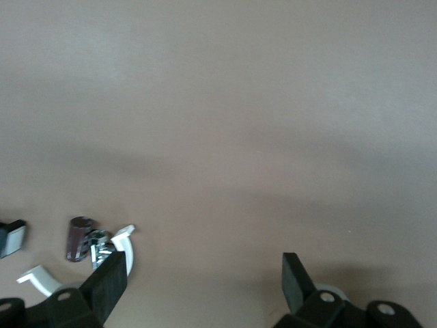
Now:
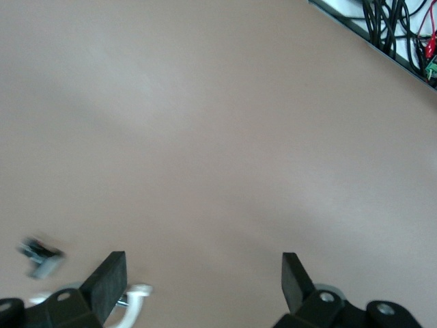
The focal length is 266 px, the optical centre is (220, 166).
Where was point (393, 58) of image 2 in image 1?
out of view
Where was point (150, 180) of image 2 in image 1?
[77, 98]
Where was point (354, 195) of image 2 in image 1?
[355, 9]
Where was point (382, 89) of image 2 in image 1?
out of view
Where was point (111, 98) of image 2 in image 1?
out of view
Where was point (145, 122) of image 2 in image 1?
[32, 22]
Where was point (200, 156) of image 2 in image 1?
[122, 39]
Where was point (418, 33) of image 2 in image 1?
out of view
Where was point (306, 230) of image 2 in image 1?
[301, 87]
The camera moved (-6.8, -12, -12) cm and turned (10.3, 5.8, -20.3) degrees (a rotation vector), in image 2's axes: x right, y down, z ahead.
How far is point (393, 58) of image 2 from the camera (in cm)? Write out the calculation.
Match in image 1: out of view, so can't triangulate
Depth: about 44.9 cm
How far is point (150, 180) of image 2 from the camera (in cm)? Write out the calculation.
Match in image 1: (77, 98)
Lens distortion: small
Corrected for the turn = (77, 98) rotated by (-10.3, -5.8, 20.3) degrees = (74, 94)
Shift in y = 94 - 180 = -86 px
Pixels from centre = 94 - 166 = -72 px
Depth = (focal length * move down - pixels from centre * move ahead) / shift = (266 * (-12) - (-72) * (-12)) / (-86) = (-3192 - 864) / (-86) = -4056 / (-86) = 47.2 cm
